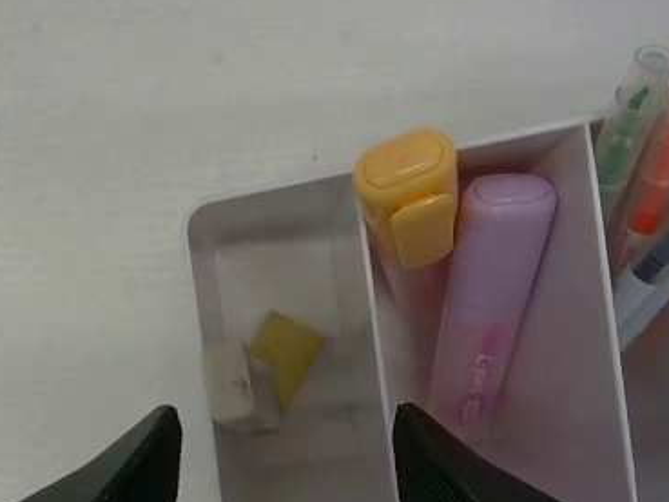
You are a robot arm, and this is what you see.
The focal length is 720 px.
- Along the approach vector, what's the offset from the TCP to the white divided tray near (243, 220)? Reply in plain English.
- Counting only the direction the gripper points, the white divided tray near (243, 220) is ahead of the jaw tips by 79 mm.
- Am I, at my fingertips, closer than 200 mm to the pink marker near (494, 298)?
- yep
- Determine if the end effector, advanced 20 mm along its pointing direction, would still be short of the grey eraser near (238, 386).
- yep
- How should I move, left or right, to get my gripper in line with the grey eraser near (238, 386)? Reply in plain English.
- To grasp the grey eraser near (238, 386), the jaws have to slide left.
- Along the approach direction, how far must the gripper still advance to reach the orange marker near (408, 196)? Reply in plain English.
- Ignoring sideways offset, the orange marker near (408, 196) is ahead of the fingertips along the tool axis by 39 mm.
- gripper axis vs the white divided tray near (243, 220): inside 50 mm?
- yep
- Operator question: is the orange marker near (408, 196) on the right of the gripper?
- yep
